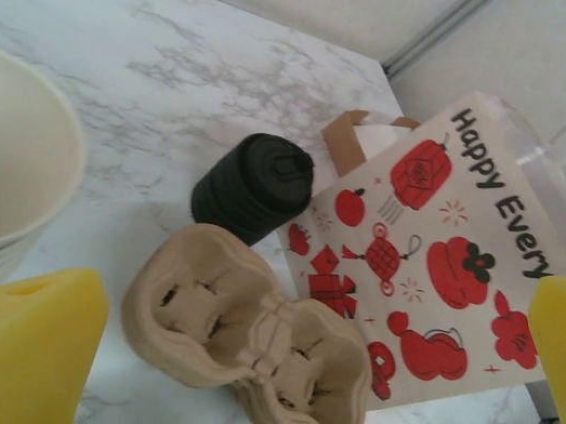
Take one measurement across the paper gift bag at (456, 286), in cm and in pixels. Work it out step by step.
Physical size ≈ 20.9 cm
Opposite edges: (375, 155), (517, 383)
Size in the image = sqrt((517 - 375)^2 + (383 - 155)^2) = 269 px
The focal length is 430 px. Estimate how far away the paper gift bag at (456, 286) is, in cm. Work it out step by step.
Depth = focal length * physical size / size in the image = 430 * 20.9 / 269 = 33.4 cm
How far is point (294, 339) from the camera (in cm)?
37.7
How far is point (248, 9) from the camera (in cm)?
68.6
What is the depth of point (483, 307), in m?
0.32
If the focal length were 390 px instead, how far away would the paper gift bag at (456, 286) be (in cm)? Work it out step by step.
Depth = focal length * physical size / size in the image = 390 * 20.9 / 269 = 30.3 cm
